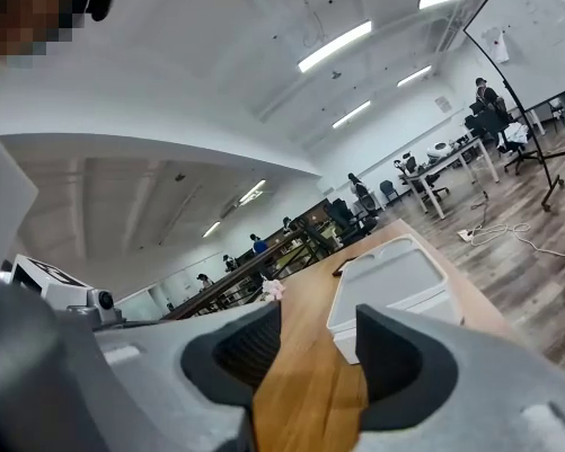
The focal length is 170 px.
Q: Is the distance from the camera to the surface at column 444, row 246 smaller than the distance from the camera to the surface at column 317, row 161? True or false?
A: true
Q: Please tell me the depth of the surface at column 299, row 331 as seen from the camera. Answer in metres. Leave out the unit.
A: 0.46
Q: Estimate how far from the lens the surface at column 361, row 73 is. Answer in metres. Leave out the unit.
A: 3.17
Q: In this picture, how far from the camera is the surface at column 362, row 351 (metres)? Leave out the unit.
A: 0.08
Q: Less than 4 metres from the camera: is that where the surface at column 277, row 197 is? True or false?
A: false
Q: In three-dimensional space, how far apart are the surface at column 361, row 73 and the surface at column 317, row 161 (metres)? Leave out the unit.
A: 3.09
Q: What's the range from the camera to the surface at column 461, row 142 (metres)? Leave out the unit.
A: 1.53
